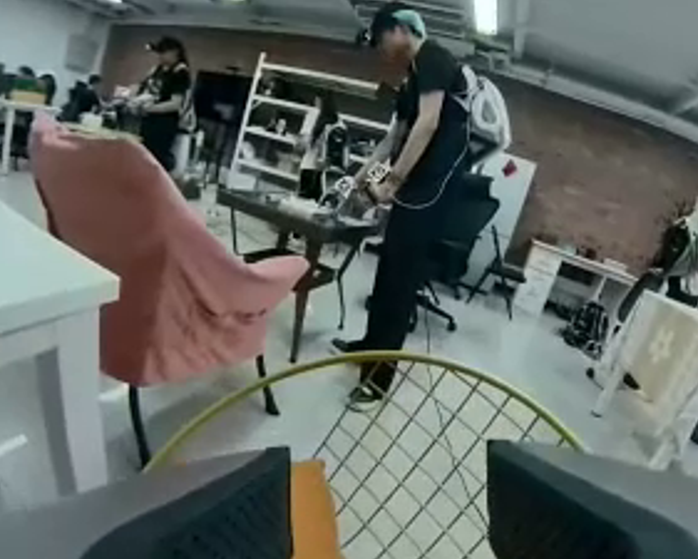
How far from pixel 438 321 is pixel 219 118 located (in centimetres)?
389.8

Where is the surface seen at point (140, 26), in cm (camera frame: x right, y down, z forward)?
(-321.0, -373.3, 465.2)

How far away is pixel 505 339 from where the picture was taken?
265.0cm

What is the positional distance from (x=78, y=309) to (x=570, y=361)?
9.786ft

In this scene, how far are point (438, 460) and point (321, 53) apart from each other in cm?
456.7

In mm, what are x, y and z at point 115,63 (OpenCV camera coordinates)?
(-3659, -3259, 4865)

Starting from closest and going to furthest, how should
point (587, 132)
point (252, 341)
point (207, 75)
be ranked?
point (252, 341), point (587, 132), point (207, 75)

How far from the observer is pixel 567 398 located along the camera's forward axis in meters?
1.942

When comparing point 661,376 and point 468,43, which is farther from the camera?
point 468,43

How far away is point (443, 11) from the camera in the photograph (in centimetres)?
317.9

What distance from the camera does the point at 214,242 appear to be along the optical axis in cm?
79.2

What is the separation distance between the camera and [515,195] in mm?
3449

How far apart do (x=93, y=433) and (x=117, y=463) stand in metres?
0.716

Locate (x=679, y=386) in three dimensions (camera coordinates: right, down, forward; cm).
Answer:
(128.1, 43.8, 112.6)

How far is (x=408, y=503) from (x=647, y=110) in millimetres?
4353

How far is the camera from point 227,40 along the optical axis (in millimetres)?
4593

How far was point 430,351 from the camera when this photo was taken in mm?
2149

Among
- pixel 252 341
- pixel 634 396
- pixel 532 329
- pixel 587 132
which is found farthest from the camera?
pixel 587 132

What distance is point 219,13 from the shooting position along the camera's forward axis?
14.409ft

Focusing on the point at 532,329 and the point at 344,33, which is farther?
the point at 344,33

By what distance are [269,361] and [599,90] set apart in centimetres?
417.1

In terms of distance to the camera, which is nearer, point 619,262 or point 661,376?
point 661,376

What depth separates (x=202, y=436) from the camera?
1.100 meters
